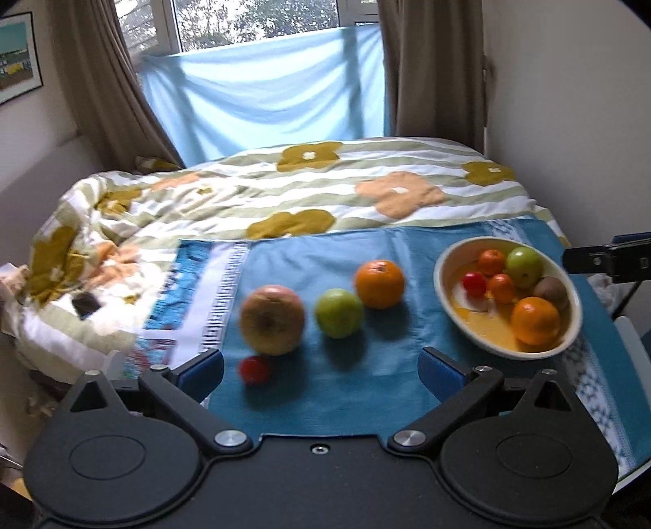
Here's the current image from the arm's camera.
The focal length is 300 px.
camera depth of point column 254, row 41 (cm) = 116.7
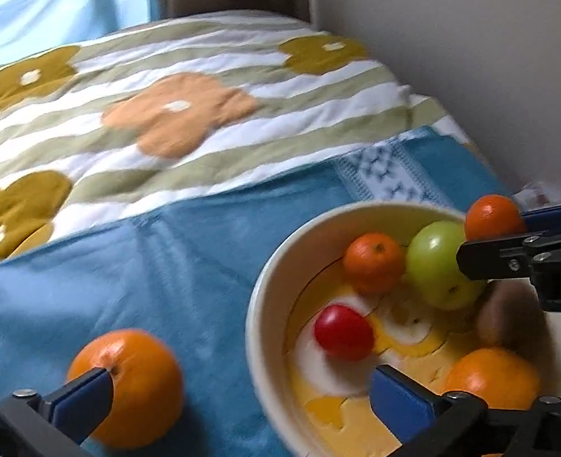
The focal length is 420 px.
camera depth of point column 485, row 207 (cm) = 19.2
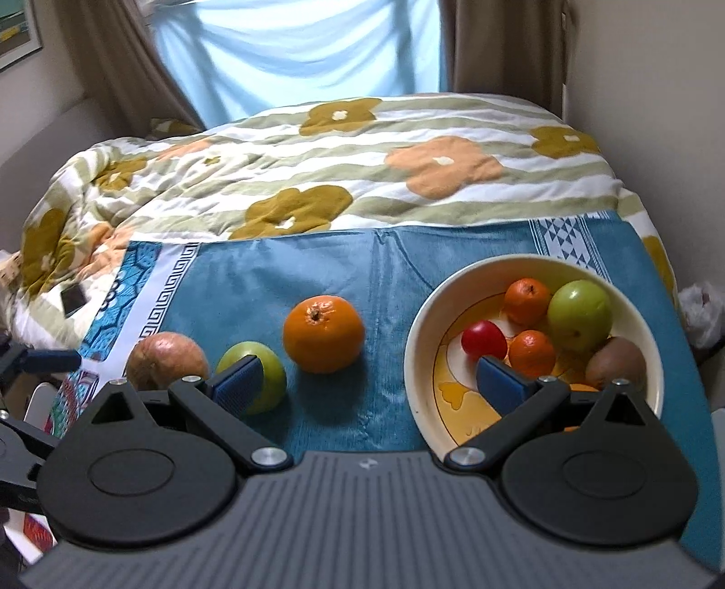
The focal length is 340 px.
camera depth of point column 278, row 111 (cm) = 114.2
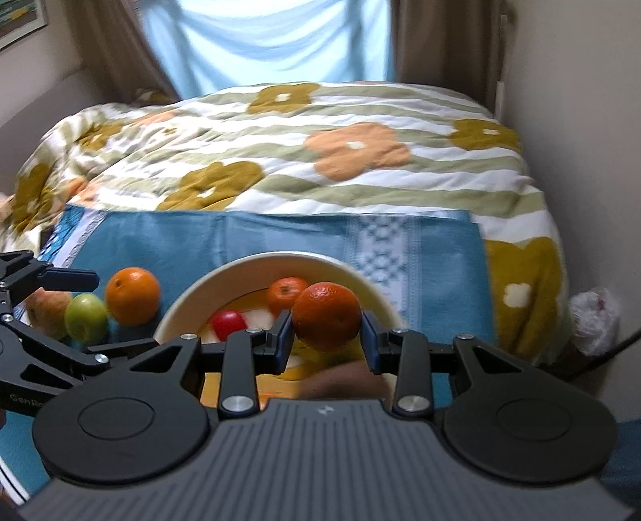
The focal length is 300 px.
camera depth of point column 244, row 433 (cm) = 4.6
